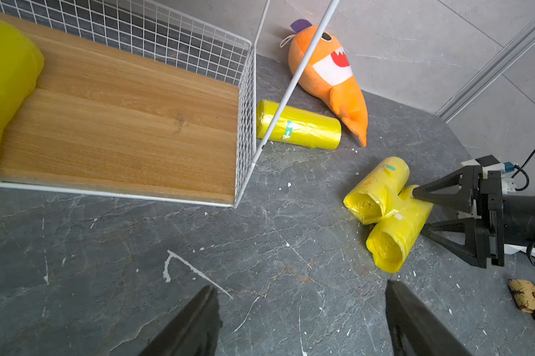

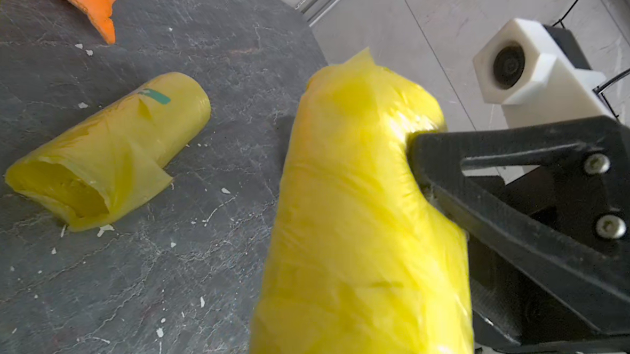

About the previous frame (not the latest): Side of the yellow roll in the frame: right.
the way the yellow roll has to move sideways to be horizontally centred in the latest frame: right.
